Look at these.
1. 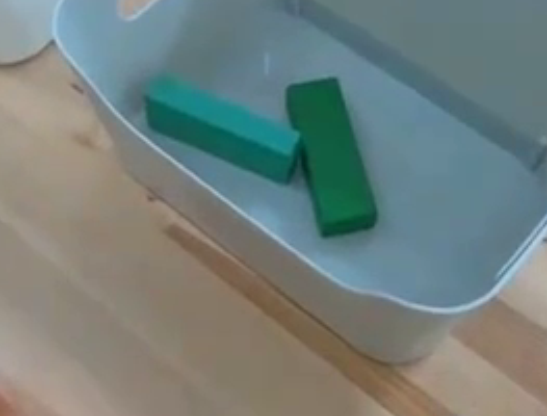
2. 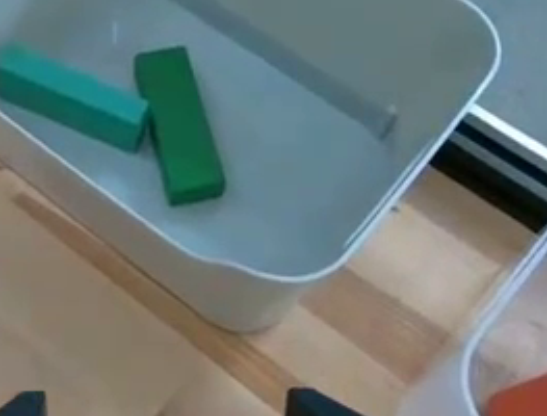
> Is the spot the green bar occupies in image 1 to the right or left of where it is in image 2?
Right.
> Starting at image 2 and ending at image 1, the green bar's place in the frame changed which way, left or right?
Right.
